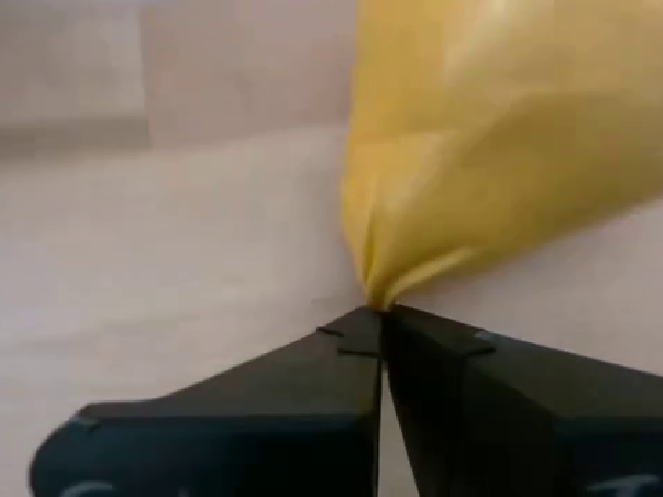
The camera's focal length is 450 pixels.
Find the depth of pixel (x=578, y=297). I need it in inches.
~4.5 in.
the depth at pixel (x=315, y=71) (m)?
~0.125 m.
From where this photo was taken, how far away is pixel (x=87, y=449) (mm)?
~37 mm.
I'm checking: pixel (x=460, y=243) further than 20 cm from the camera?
No.
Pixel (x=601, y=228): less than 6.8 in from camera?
Yes.
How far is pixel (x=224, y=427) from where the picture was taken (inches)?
~1.5 in.
